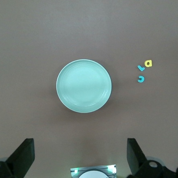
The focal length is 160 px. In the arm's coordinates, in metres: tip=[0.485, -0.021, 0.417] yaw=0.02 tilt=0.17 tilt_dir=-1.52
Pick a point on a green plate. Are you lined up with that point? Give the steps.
Green plate: pixel (83, 86)
Spot straight below the gripper: (87, 70)
Error right in the image ≈ -0.014 m
Error up in the image ≈ -0.061 m
Image right, in the arm's axes = (cos(yaw), sin(yaw)) = (cos(0.02), sin(0.02)) = (1.000, 0.020)
Image up, in the arm's axes = (-sin(yaw), cos(yaw)) = (-0.020, 1.000)
Move = error right * image right + error up * image up = -0.014 * (1.000, 0.020) + (-0.061) * (-0.020, 1.000) = (-0.013, -0.061) m
Target = tip + move = (0.485, -0.021) + (-0.013, -0.061) = (0.472, -0.082) m
Distance to move = sqrt((-0.013)^2 + (-0.061)^2) = 0.062 m
Lined up (within 0.02 m)? 0.062 >= 0.02, so no
